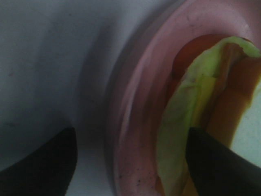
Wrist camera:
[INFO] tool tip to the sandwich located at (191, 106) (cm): 5.2
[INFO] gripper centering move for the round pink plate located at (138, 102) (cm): right: 0.6 and up: 1.3
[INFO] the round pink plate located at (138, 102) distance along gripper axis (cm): 3.0
